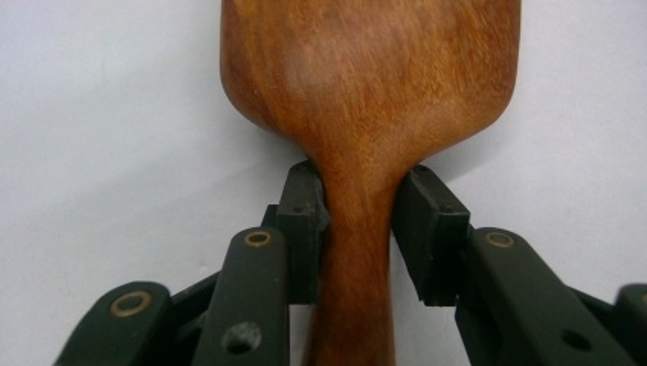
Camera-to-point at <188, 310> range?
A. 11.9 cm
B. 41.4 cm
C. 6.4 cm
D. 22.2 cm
C
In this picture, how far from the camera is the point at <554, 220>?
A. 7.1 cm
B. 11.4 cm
B
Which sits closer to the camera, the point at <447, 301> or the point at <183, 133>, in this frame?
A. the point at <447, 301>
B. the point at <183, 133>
A
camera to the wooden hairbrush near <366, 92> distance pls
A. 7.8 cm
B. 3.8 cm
A
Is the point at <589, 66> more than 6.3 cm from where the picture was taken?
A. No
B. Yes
B
